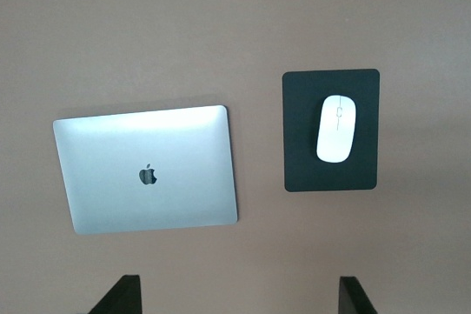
Input: For grasp planning, which is the physically smaller object: the white mouse or the laptop?
Output: white mouse
Input: To bring the laptop to the white mouse, should the robot move it toward the left or the right side of the image?
Output: right
